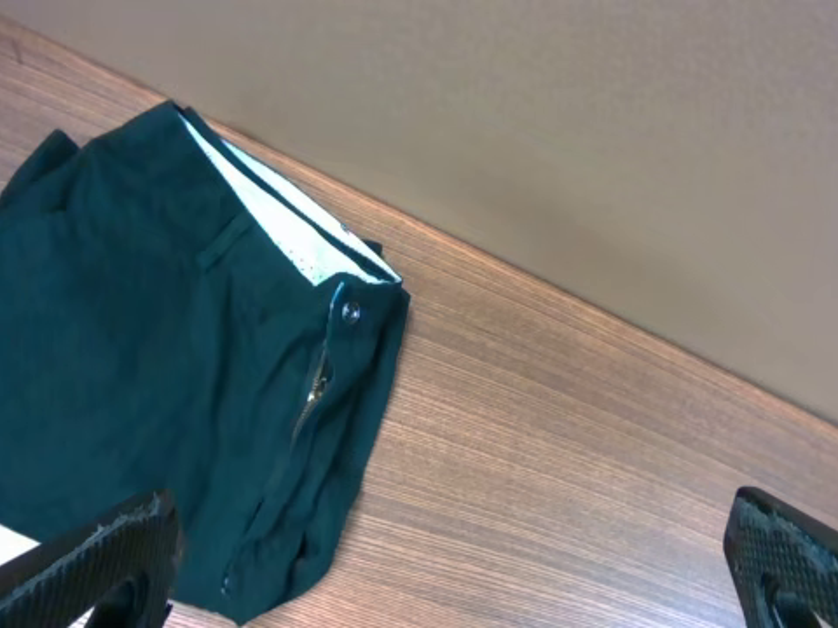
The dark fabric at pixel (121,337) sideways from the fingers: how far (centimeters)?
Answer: Left: 20.3 centimeters
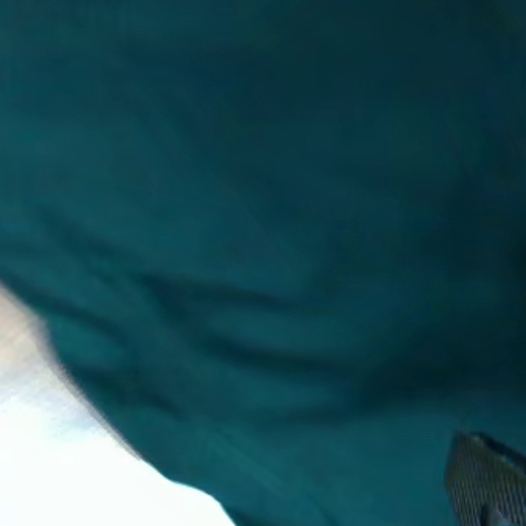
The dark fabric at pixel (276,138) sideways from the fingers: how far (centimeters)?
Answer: Right: 2.2 centimeters
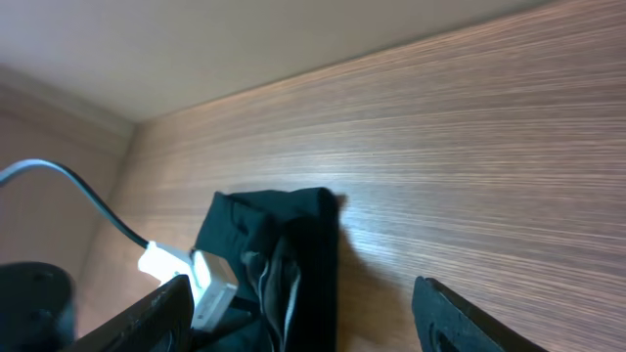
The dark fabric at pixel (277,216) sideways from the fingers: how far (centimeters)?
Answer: Left: 4.2 centimeters
